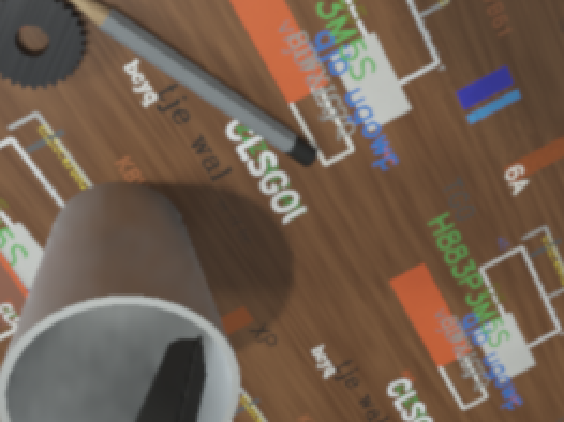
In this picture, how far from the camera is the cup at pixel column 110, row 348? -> Depth: 41.0 centimeters.
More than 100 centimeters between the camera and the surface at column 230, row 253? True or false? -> False
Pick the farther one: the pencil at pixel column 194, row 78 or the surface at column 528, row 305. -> Probably the surface at column 528, row 305.
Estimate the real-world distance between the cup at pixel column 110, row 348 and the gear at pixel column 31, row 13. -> Roughly 13.7 centimeters in a straight line.
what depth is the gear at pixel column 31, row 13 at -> Estimated at 37.3 centimeters.
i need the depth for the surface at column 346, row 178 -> That's 43.4 centimeters.
